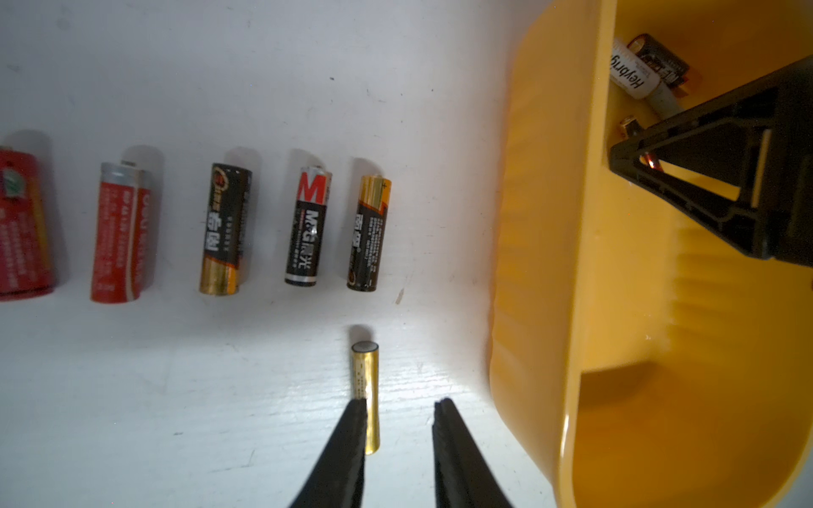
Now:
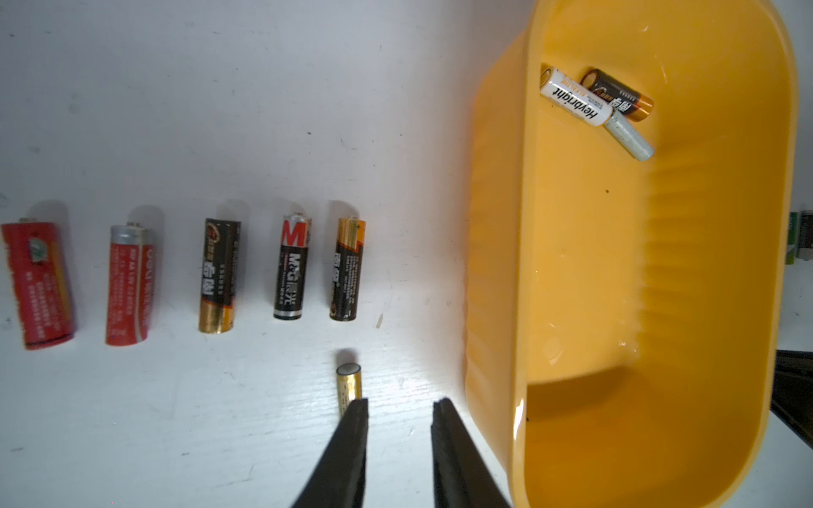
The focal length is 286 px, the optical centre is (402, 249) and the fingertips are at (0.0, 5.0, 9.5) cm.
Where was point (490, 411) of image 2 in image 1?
[525, 399]
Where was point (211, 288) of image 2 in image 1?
[216, 243]
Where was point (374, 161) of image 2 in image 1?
[402, 117]
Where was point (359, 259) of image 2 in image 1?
[383, 223]
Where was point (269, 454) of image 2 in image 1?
[272, 438]
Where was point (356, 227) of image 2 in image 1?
[381, 185]
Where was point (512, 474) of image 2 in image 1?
[559, 468]
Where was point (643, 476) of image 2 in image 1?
[679, 479]
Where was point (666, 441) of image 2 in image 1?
[702, 442]
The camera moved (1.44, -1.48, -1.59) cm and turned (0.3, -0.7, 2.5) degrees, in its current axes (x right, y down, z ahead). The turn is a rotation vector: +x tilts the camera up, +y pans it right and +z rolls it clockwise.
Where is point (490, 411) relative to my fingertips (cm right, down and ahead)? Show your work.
In image 1: (525, 399)
Lens distortion: small
Corrected for the turn = (525, 399) rotated by (-0.3, 0.7, -2.5) degrees = (536, 396)
Parallax in x = 536 - 490 = 46 px
Pixels from centre = 536 - 402 = 134 px
Depth = (focal length * move right - pixels from centre * move ahead) / parallax = (286 * 1.44 - 134 * (-1.59)) / 46 = (411.84 - (-213.06)) / 46 = 624.9 / 46 = 13.6 cm
Right of the camera ≈ 4.2 cm
Down from the camera ≈ 7.3 cm
Offset = (right, down, depth) - fingertips = (4.2, 7.3, 13.6) - (0.0, 5.0, 9.5) = (4.2, 2.3, 4.1) cm
Is that point where the fingertips would close? no
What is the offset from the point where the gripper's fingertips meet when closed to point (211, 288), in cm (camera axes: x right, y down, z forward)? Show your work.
In image 1: (216, 243)
Lens distortion: small
Corrected for the turn = (216, 243) rotated by (-0.3, 0.7, -2.5) degrees = (221, 253)
Parallax in y = 253 - 288 = -35 px
Pixels from centre = 253 - 249 = 4 px
Depth = (focal length * move down - pixels from centre * move ahead) / parallax = (286 * (-1.48) - 4 * (-1.59)) / (-35) = (-423.28 - (-6.36)) / (-35) = -416.92 / (-35) = 11.9 cm
Right of the camera = (x - centre x) * depth / focal length = (211 - 402) * 11.9 / 286 = -7.9 cm
Down from the camera = (y - centre y) * depth / focal length = (288 - 249) * 11.9 / 286 = 1.6 cm
Offset = (right, down, depth) - fingertips = (-7.9, 1.6, 11.9) - (0.0, 5.0, 9.5) = (-7.9, -3.4, 2.4) cm
Is that point where the fingertips would close? no
